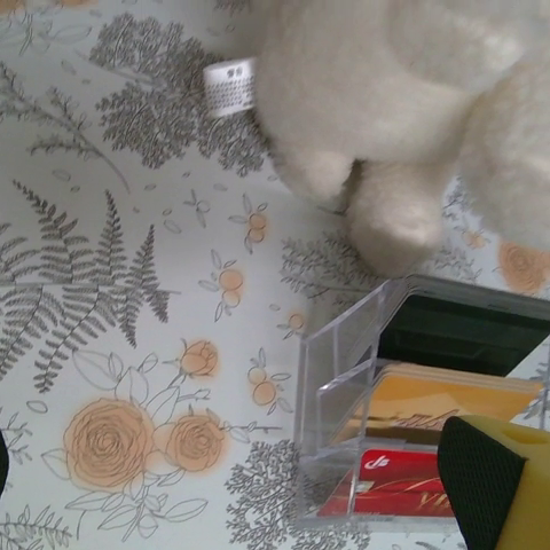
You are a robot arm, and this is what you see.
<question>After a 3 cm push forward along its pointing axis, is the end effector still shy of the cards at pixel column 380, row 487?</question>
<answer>Yep.</answer>
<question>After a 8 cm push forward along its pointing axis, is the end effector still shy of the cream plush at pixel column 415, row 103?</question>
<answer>Yep.</answer>
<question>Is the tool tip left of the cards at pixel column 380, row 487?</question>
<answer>Yep.</answer>
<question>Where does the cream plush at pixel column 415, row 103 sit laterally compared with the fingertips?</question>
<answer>3.1 in to the right.</answer>
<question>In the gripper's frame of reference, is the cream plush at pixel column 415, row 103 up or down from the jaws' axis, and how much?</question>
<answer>2.2 in up.</answer>
